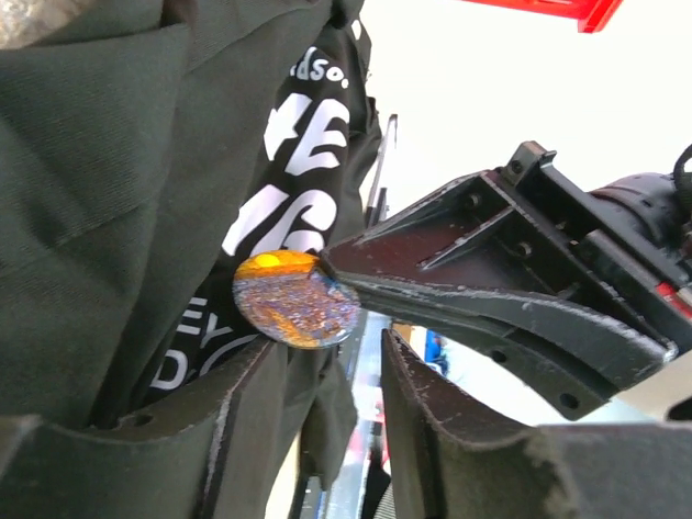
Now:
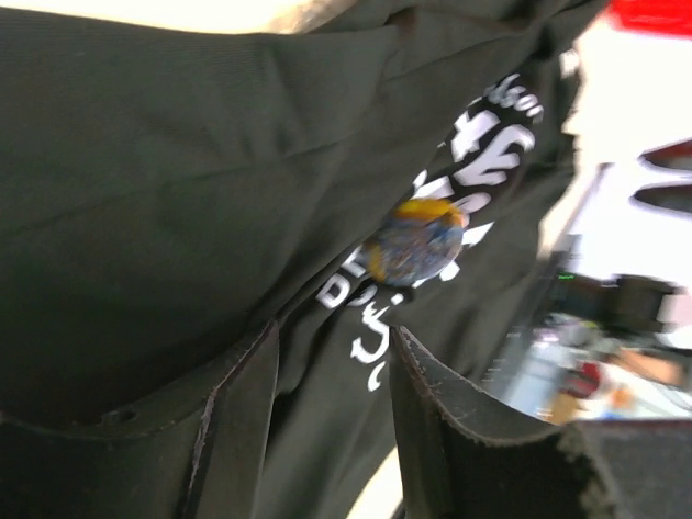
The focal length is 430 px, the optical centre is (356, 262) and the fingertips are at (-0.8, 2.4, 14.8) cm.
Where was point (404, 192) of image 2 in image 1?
[231, 222]
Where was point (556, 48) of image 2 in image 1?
[349, 15]
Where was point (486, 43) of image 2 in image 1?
[279, 17]
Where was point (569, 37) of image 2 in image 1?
[358, 3]
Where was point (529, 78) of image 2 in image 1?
[328, 49]
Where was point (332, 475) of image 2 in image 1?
out of view
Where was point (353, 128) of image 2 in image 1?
[158, 182]
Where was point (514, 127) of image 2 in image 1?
[327, 103]
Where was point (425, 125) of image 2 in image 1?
[236, 131]
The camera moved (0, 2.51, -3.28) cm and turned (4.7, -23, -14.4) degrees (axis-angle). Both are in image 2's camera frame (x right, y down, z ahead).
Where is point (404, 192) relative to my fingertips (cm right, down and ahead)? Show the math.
Match in image 1: (231, 222)
Lens distortion: small
With the camera's turn undone = (231, 222) rotated by (-4.7, 23, 14.4) degrees = (415, 251)
Parallax in y = 251 - 192 = 59 px
Pixels from centre = 251 - 262 = -11 px
Depth = (focal length × move down - pixels from centre × move ahead) / parallax = (430 × 2.51 - (-11) × (-3.28)) / 59 = (1079.3 - 36.08) / 59 = 1043.22 / 59 = 17.7 cm
Right of the camera = (x - centre x) × depth / focal length = (404 - 356) × 17.7 / 430 = 2.0 cm
Down from the camera = (y - centre y) × depth / focal length = (192 - 262) × 17.7 / 430 = -2.9 cm
From the fingertips = (right, down, depth) - fingertips = (2.0, -2.9, 17.7) - (-0.8, 2.4, 14.8) = (2.8, -5.3, 2.9) cm
Between the fingers? no
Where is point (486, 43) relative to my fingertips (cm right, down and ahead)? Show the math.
Match in image 1: (279, 17)
Lens distortion: small
With the camera's turn undone = (279, 17) rotated by (-4.7, 23, 14.4) degrees = (512, 64)
Parallax in x = 512 - 486 = 26 px
Pixels from centre = 512 - 356 = 156 px
Depth = (focal length × move right - pixels from centre × move ahead) / parallax = (430 × 0 - 156 × (-3.28)) / 26 = (0 - (-511.68)) / 26 = 511.68 / 26 = 19.7 cm
Right of the camera ≈ 6.0 cm
Down from the camera ≈ -10.2 cm
From the fingertips = (right, down, depth) - fingertips = (6.0, -10.2, 19.7) - (-0.8, 2.4, 14.8) = (6.8, -12.6, 4.9) cm
Between the fingers? no
